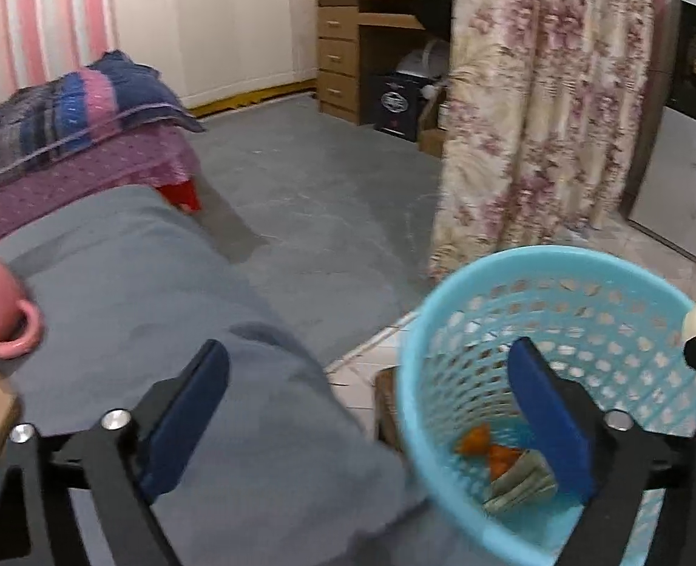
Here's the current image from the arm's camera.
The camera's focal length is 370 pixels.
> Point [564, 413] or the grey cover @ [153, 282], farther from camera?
The grey cover @ [153, 282].
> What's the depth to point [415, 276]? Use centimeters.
Approximately 101.7cm.
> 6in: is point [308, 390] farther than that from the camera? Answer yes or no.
Yes.
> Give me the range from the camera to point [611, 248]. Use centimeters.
Approximately 105.4cm.
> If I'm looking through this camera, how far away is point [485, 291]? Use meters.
Approximately 0.267m.
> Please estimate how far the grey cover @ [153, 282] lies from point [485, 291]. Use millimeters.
Approximately 249mm.
